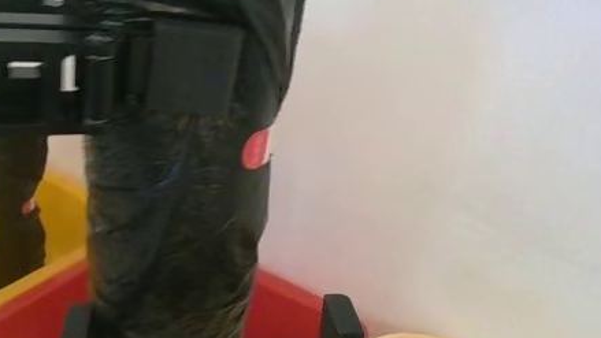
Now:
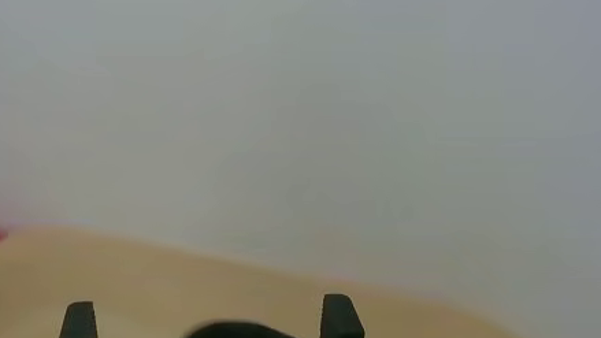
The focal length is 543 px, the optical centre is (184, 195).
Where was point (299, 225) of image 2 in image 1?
out of view
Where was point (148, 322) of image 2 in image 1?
out of view
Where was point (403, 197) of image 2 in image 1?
out of view
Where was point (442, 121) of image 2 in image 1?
out of view
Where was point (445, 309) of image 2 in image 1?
out of view
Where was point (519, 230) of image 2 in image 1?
out of view
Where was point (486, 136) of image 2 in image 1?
out of view
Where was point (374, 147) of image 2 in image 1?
out of view
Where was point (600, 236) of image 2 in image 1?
out of view
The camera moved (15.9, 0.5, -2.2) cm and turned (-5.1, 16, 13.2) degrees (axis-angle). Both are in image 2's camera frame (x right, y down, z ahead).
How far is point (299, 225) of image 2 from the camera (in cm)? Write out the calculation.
In image 1: out of view, so can't triangulate
Depth ≈ 34.2 cm
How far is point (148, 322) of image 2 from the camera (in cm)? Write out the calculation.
In image 1: out of view, so can't triangulate
Depth ≈ 39.2 cm
